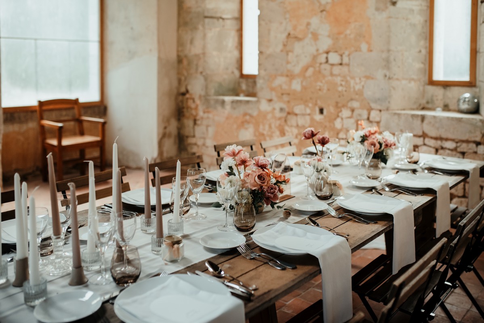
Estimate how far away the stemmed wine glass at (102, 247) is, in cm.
164.0
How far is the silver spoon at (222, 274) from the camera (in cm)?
169.5
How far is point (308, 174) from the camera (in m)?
2.727
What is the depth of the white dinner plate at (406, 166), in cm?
353.3
